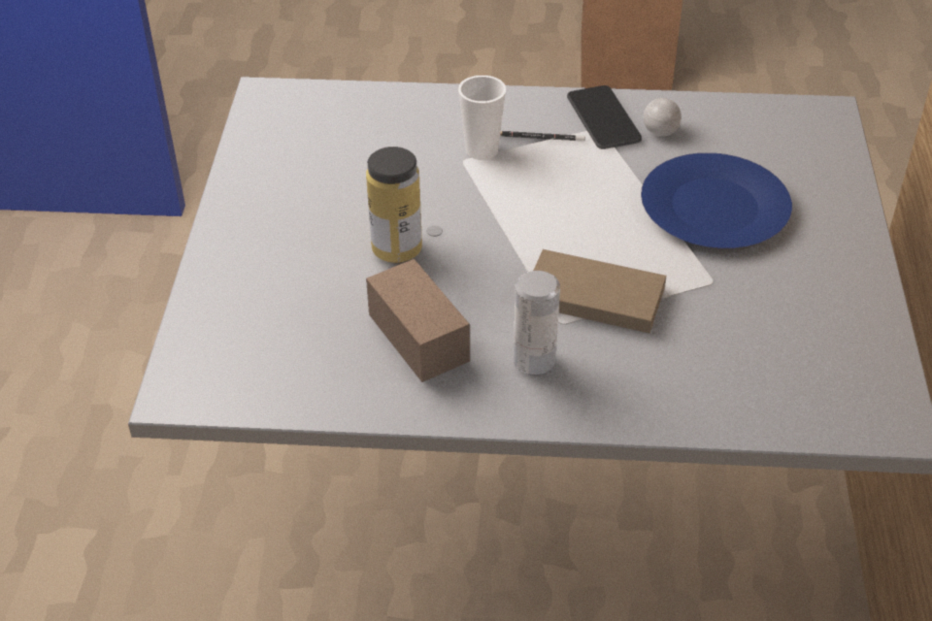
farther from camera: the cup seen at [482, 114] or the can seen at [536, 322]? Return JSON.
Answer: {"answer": "cup"}
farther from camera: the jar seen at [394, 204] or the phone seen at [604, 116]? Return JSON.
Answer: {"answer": "phone"}
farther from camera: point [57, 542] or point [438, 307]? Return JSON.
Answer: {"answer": "point [57, 542]"}
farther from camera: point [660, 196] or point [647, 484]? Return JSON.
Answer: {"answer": "point [647, 484]"}
